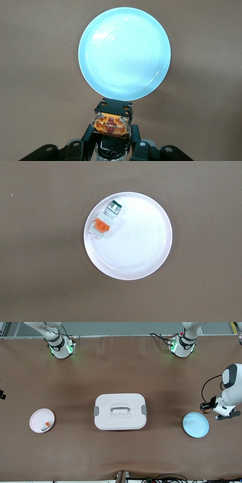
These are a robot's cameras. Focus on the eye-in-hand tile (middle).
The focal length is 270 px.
[request] Let me know whether the pink plate at <149, 252> exceeds 10 cm in width. Answer yes or no.
[reply] yes
[request] what is distance of the pink plate at <149, 252> to the camera
A rough figure will do.
[reply] ~59 cm
